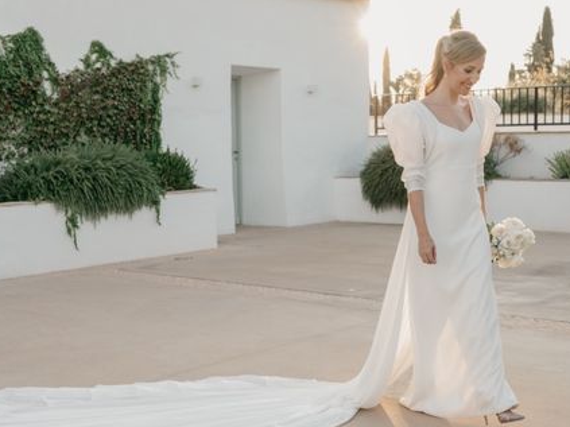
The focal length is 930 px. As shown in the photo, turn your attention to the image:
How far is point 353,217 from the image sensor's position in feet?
50.3

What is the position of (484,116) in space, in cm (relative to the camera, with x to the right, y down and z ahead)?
(98, -48, 464)

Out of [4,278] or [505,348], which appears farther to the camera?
[4,278]

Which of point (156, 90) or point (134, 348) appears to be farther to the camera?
point (156, 90)

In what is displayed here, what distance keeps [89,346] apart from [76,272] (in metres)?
3.77

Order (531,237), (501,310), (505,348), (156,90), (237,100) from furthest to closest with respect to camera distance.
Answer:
(237,100), (156,90), (501,310), (505,348), (531,237)

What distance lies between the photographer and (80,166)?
10424mm

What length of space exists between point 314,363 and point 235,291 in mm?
2906

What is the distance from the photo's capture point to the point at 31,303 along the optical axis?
26.5 ft

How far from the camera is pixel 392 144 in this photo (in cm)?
451

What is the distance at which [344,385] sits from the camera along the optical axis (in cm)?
480

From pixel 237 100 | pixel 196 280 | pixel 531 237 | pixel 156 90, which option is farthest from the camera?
pixel 237 100

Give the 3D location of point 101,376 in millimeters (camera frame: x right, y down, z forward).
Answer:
(-1089, 968, 5485)

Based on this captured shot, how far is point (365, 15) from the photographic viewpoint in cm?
1622

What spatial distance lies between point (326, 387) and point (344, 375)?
1.95ft

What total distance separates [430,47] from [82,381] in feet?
8.87

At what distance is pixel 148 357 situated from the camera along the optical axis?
5954 mm

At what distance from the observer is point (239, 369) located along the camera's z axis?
5.56 m

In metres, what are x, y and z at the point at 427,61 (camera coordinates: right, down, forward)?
(0.68, -0.73, 4.52)

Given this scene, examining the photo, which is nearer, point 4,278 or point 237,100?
point 4,278

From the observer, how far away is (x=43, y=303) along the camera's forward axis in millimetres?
8060

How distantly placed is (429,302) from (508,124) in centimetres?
1307

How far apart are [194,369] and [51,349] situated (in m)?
1.21
